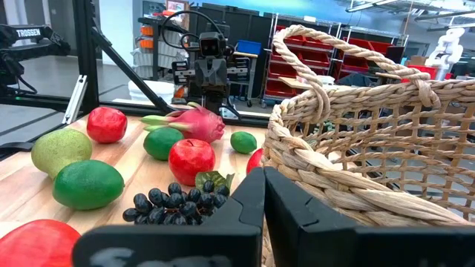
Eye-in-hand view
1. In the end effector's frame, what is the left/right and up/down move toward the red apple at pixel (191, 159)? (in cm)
8.7 to the left / 11.8 down
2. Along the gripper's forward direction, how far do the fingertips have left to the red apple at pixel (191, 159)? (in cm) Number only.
25.4
